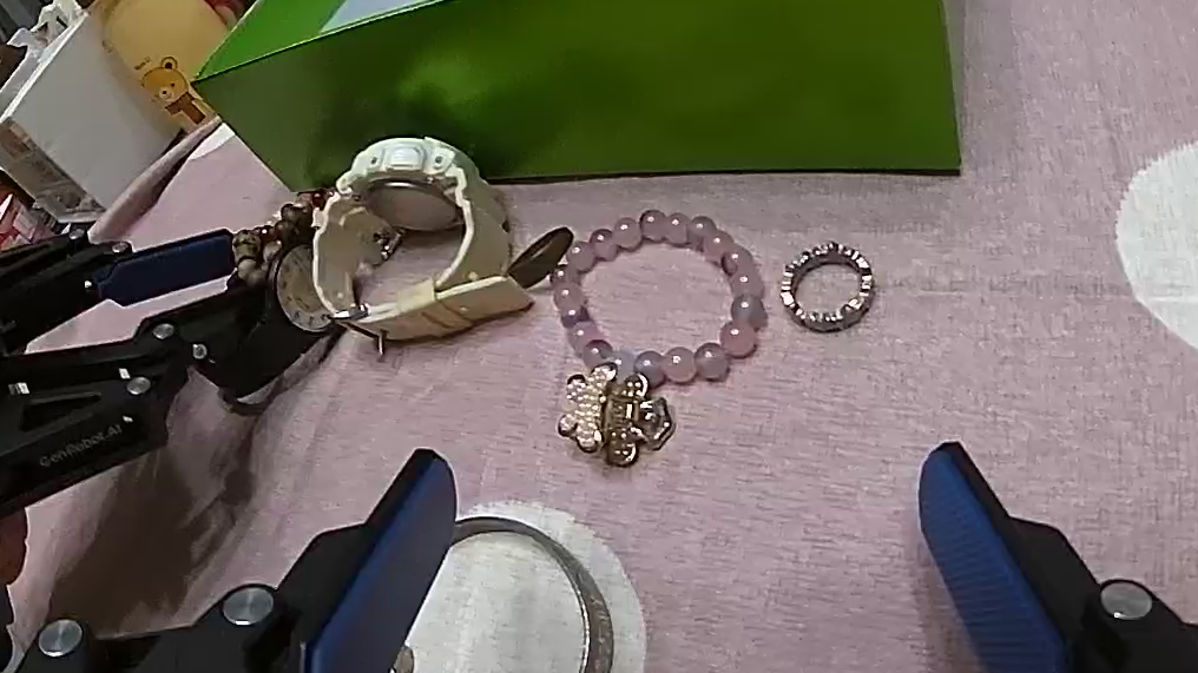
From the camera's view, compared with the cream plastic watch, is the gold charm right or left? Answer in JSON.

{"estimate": "right"}

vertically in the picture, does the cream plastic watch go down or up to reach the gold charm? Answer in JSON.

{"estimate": "down"}

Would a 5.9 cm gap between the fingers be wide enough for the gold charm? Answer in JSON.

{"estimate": true}

